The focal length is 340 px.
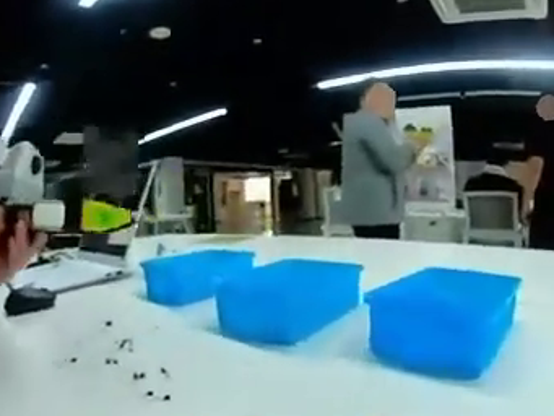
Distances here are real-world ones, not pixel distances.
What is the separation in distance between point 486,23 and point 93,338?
11.221 feet

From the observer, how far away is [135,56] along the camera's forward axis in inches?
129.84

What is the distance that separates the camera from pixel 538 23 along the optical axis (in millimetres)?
2047

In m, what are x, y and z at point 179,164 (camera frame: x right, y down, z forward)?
(-1.404, -0.647, 4.816)

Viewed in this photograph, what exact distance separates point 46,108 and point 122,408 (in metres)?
5.199

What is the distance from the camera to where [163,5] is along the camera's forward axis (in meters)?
2.502

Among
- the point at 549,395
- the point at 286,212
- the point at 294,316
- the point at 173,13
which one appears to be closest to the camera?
the point at 549,395

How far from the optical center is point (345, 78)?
399.3cm

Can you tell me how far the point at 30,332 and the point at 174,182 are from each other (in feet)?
15.230

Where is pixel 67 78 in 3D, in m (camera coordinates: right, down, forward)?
(-2.547, -1.664, 3.414)

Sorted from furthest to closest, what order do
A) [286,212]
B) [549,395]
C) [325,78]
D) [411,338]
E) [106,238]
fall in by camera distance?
[286,212], [325,78], [106,238], [411,338], [549,395]

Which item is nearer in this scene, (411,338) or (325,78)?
(411,338)

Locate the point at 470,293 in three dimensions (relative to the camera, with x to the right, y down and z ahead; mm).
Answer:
(223, 93, 342)

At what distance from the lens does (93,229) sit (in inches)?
11.53

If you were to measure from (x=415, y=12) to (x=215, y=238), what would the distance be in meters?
2.566

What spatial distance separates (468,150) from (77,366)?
5.099 meters

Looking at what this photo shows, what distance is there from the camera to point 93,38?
277.9cm

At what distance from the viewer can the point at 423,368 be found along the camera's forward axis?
0.239m

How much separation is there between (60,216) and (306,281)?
32.6cm

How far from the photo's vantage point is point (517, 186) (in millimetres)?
2103

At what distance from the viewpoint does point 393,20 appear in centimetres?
267.4

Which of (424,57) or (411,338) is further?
(424,57)

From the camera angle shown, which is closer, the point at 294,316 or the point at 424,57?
the point at 294,316
